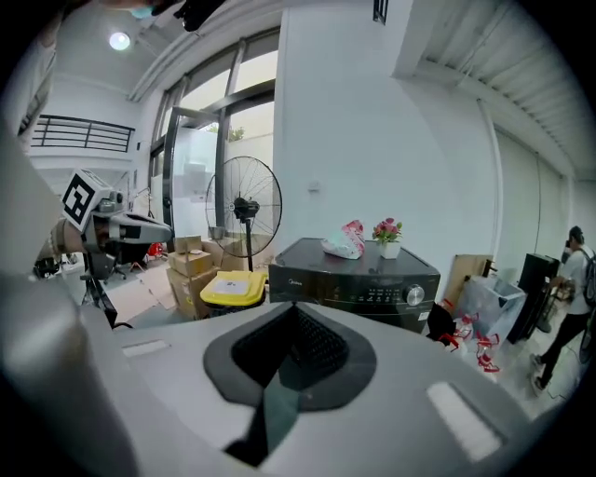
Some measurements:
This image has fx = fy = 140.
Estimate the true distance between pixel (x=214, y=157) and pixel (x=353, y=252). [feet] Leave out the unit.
7.1
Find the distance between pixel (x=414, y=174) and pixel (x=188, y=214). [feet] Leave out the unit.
8.1
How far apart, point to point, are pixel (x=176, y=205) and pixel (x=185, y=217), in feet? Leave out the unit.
0.6
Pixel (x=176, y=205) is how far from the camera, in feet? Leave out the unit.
4.7
